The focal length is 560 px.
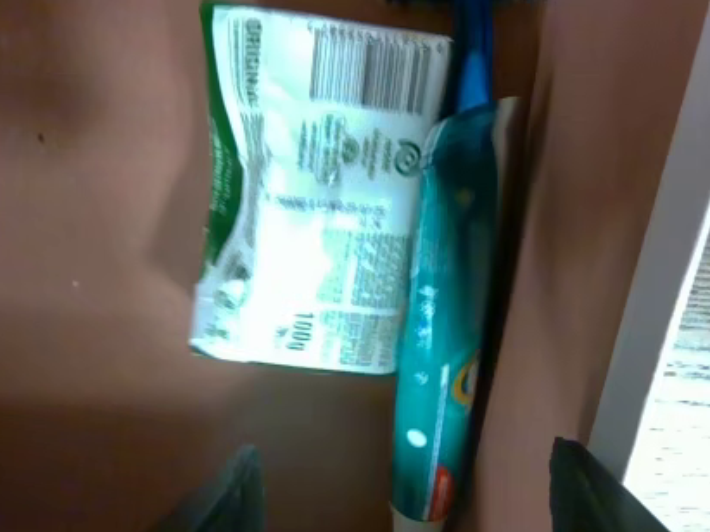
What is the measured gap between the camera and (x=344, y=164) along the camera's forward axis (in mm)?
128

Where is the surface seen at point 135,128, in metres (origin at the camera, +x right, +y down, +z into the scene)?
(-0.060, -0.037, 0.156)

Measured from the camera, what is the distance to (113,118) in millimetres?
156

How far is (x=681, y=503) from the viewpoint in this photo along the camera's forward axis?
0.19 metres

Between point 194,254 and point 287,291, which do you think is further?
point 194,254

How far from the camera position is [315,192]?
12.9cm

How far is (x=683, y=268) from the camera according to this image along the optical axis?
74mm

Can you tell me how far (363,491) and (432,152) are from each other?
0.12 m

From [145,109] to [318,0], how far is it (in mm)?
55

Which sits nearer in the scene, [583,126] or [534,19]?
[583,126]

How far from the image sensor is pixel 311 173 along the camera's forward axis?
12.7 cm

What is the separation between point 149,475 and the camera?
192 mm

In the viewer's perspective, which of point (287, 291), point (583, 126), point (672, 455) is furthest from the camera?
point (672, 455)

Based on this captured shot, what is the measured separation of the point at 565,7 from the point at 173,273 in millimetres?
127

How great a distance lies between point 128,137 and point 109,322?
5.7cm

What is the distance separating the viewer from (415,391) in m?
0.15

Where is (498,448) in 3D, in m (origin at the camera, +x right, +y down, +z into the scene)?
(0.038, 0.049, 0.147)

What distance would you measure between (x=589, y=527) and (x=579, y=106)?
0.08 m

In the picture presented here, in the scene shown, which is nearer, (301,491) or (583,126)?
(583,126)

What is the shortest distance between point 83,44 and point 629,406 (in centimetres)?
15.3

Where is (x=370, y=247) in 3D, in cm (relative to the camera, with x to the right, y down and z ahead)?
(0.4, -0.4, 13.5)

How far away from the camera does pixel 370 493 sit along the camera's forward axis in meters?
0.19

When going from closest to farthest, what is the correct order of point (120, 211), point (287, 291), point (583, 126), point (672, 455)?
point (583, 126)
point (287, 291)
point (120, 211)
point (672, 455)
